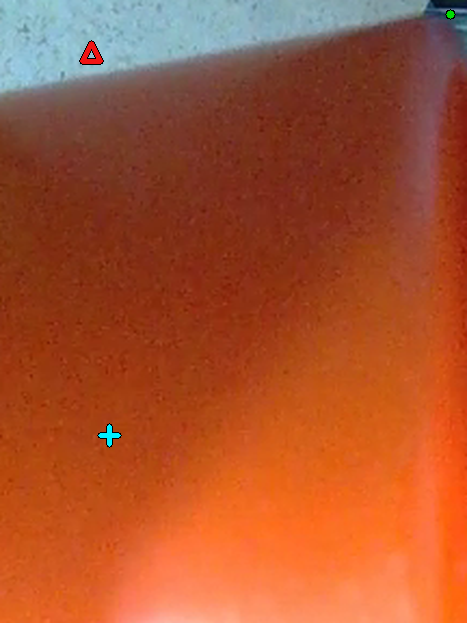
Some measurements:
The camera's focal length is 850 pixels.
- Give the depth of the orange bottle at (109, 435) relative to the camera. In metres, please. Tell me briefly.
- Its depth is about 0.045m.
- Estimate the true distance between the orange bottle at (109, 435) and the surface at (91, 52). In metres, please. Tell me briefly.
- About 0.447m.
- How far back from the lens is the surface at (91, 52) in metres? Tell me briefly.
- Roughly 0.464m from the viewpoint.
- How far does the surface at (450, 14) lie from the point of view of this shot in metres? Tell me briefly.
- Around 0.751m.
